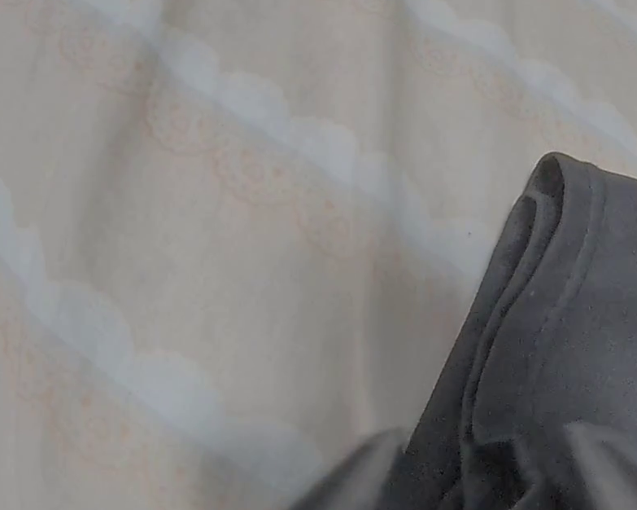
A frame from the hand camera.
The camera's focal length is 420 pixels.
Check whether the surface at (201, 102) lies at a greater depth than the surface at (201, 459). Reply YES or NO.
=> YES
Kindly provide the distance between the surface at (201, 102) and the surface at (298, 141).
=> 3.4 cm
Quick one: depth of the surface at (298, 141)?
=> 12.6 cm
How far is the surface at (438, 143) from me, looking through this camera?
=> 12.6 cm
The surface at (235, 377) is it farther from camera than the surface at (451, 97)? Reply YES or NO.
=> NO
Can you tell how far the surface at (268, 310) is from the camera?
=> 11.3 cm
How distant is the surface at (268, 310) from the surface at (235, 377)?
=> 1.8 cm
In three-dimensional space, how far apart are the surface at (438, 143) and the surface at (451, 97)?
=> 2.0 cm
